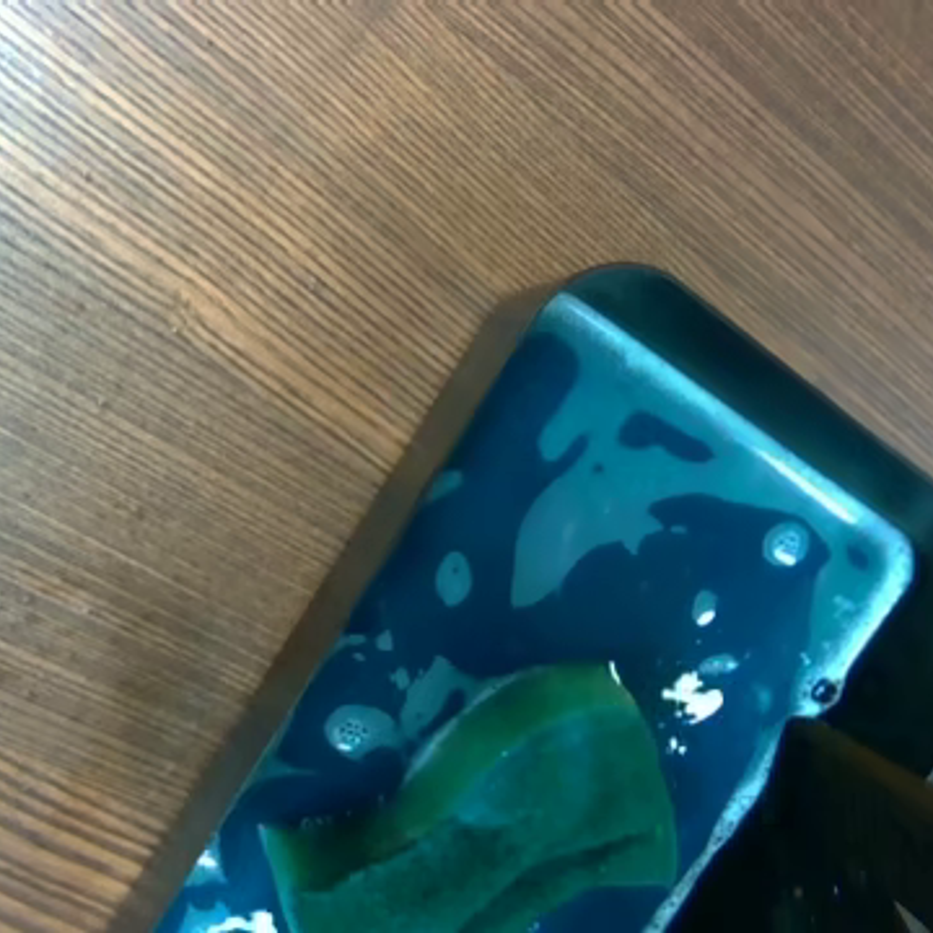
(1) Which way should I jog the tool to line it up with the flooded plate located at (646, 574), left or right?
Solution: right
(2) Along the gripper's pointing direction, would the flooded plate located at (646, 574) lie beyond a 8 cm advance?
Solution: yes
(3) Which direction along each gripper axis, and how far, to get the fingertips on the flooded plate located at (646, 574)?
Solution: 8.8 cm to the right / 6.6 cm down / 14.0 cm forward
